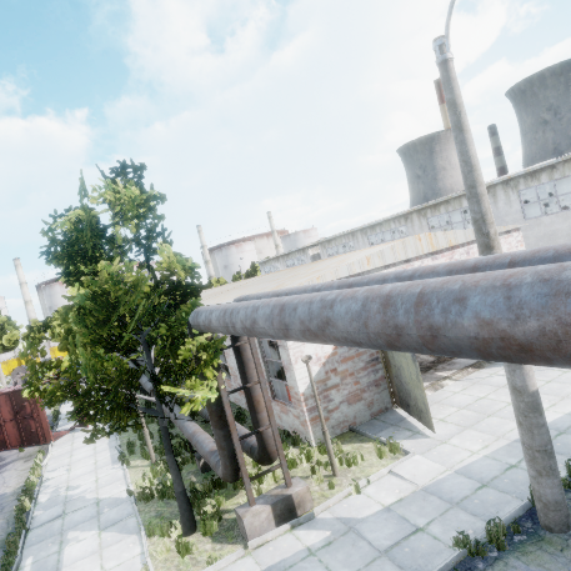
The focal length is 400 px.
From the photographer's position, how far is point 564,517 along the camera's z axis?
23.9ft

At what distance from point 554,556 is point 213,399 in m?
6.70

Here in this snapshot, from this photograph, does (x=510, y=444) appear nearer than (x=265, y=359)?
Yes

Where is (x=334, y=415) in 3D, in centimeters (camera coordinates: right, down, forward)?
(158, 432, 1331)

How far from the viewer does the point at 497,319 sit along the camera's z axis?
2337 millimetres

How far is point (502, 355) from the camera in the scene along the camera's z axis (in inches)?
96.0

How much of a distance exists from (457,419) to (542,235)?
20195 mm

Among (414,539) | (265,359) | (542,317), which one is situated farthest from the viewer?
(265,359)

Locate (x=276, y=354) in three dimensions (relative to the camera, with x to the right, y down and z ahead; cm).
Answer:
(-68, 482, 2782)

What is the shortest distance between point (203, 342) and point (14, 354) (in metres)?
79.0

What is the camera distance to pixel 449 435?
38.2 ft

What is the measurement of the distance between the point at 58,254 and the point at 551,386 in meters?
14.9

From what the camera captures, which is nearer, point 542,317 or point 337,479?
point 542,317

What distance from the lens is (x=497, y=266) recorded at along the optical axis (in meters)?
3.49

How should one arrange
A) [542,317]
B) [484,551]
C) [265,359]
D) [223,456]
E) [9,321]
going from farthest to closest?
[9,321] > [265,359] > [223,456] > [484,551] > [542,317]

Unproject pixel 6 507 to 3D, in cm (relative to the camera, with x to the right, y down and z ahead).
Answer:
(-993, 793, 1371)

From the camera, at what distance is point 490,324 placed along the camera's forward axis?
7.82ft

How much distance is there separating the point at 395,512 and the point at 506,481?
2.58m

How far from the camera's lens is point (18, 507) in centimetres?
1289

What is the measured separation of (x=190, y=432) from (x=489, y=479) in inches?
345

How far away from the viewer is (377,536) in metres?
8.21

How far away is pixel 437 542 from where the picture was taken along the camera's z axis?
773 cm
